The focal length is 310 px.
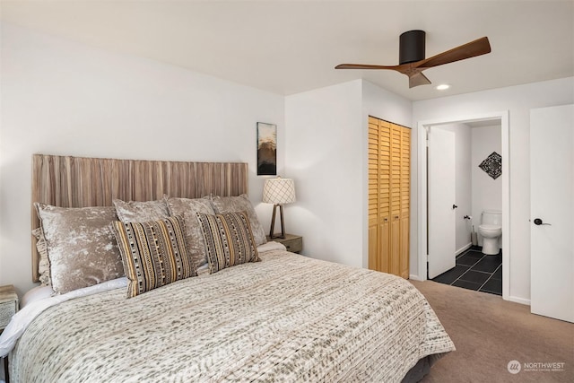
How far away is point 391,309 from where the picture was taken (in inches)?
70.4

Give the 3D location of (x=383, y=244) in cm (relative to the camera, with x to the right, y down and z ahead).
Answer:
(114, 63, 371)

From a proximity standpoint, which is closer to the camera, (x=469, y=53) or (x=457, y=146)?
(x=469, y=53)

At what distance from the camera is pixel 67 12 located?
1.95m

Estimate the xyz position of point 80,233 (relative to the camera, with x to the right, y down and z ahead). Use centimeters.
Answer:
(-131, 27, 199)

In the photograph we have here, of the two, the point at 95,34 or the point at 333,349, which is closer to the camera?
the point at 333,349

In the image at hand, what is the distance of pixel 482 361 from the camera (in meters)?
2.40

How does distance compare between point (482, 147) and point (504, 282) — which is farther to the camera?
point (482, 147)

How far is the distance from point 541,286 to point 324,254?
2210 mm

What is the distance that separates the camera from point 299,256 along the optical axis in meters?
2.77

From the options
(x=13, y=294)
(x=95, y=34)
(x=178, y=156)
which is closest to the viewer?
(x=13, y=294)

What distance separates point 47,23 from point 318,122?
8.39 ft

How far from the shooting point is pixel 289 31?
2205 mm

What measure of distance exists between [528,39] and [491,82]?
112 cm

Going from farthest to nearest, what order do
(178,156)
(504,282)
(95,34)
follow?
(504,282), (178,156), (95,34)

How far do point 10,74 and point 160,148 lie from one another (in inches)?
43.7

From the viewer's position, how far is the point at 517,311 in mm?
3260

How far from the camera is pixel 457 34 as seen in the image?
2.24 meters

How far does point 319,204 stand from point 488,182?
13.1 ft

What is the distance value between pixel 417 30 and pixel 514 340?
2.67 m

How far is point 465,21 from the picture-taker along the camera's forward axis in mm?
2066

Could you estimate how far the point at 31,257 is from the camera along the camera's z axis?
86.0 inches

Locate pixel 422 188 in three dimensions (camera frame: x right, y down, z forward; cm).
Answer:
(182, -4, 418)
